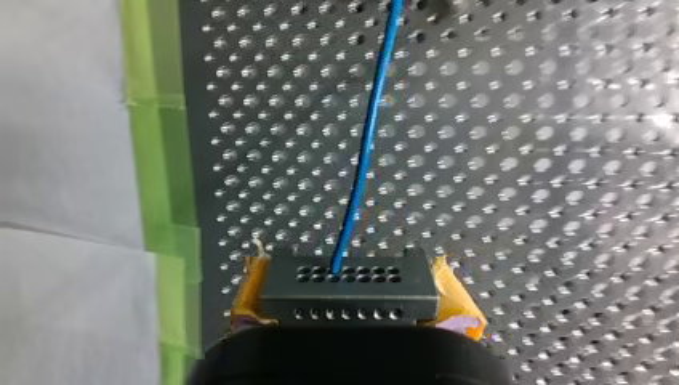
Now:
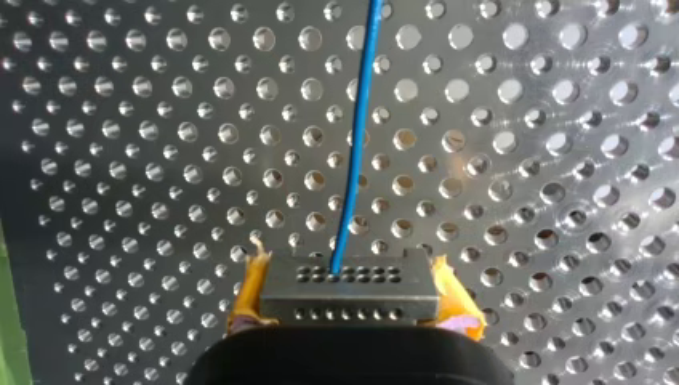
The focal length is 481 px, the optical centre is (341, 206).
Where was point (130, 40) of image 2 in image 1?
[303, 237]
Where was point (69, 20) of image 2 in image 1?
[266, 223]
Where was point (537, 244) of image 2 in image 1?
[552, 372]
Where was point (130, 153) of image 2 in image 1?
hidden
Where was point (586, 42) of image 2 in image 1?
[576, 262]
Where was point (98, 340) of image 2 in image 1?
out of view
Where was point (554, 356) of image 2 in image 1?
out of view
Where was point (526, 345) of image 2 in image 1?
out of view
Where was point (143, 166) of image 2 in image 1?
hidden
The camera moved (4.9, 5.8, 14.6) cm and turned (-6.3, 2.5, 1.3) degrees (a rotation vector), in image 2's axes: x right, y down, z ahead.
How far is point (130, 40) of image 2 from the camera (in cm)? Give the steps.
Match in image 1: (303, 237)
Lens distortion: small
Without the rotation = (303, 237) rotated by (6.3, -2.5, -1.3) degrees = (282, 185)
Parallax in x = 282 - 130 = 152 px
Pixels from centre = 282 - 341 = -59 px
Depth = (focal length * move right - pixels from centre * move ahead) / parallax = (481 * 4.9 - (-59) * 14.6) / 152 = (2356.9 - (-861.4)) / 152 = 3218.3 / 152 = 21.2 cm
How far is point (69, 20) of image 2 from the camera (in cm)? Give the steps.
Match in image 1: (266, 223)
Lens distortion: small
Without the rotation = (266, 223) rotated by (6.3, -2.5, -1.3) degrees = (244, 172)
Parallax in x = 244 - 69 = 175 px
Pixels from centre = 244 - 341 = -97 px
Depth = (focal length * move right - pixels from centre * move ahead) / parallax = (481 * 4.9 - (-97) * 14.6) / 175 = (2356.9 - (-1416.2)) / 175 = 3773.1 / 175 = 21.6 cm
